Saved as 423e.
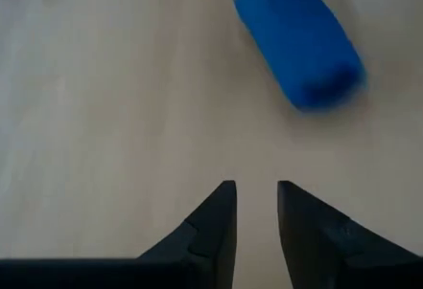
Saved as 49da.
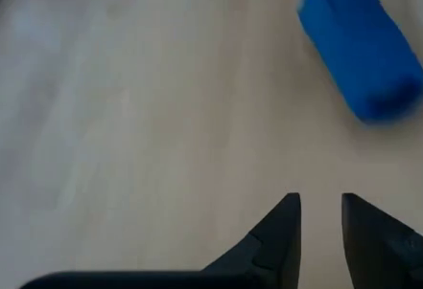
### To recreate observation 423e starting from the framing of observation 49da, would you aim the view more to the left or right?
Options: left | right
right

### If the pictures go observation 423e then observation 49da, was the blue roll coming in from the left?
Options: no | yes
yes

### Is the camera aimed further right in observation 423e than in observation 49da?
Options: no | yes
yes

